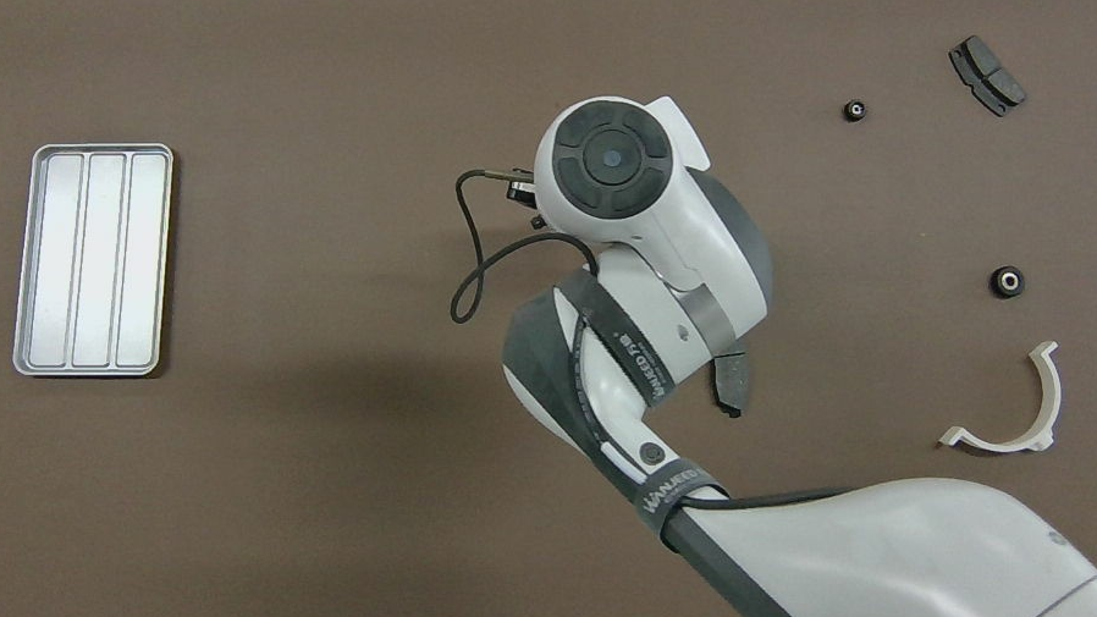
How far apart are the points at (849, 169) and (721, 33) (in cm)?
20.4
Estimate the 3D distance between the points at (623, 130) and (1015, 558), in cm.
28.5
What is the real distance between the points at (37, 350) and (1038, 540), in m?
0.886
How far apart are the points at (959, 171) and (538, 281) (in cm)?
46.5
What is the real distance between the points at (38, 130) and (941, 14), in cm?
98.5
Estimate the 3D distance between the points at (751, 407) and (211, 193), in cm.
60.8
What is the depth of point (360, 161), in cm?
89.4
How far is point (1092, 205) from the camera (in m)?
0.893
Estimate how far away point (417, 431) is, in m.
0.857
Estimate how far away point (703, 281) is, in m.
0.502
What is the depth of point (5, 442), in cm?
84.6
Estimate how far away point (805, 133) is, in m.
0.902
